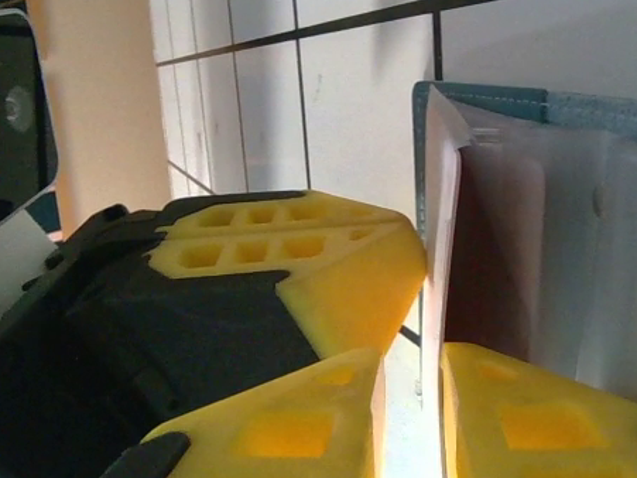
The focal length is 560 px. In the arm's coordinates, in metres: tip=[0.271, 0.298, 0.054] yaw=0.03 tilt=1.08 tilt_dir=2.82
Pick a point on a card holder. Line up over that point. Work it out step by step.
Card holder: pixel (626, 113)
Spot straight below the gripper: (542, 333)
Error right in the image ≈ 0.008 m
Error up in the image ≈ 0.043 m
Image right, in the arm's axes = (cos(yaw), sin(yaw)) = (cos(0.03), sin(0.03)) = (1.000, 0.030)
Image up, in the arm's axes = (-sin(yaw), cos(yaw)) = (-0.030, 1.000)
Move = error right × image right + error up × image up = 0.008 × (1.000, 0.030) + 0.043 × (-0.030, 1.000) = (0.007, 0.043) m
Goal = tip + move = (0.271, 0.298) + (0.007, 0.043) = (0.278, 0.341) m
Distance to move = √(0.007² + 0.043²) = 0.044 m
Lined up to begin with (within 0.02 m)? 0.044 ≥ 0.02, so no
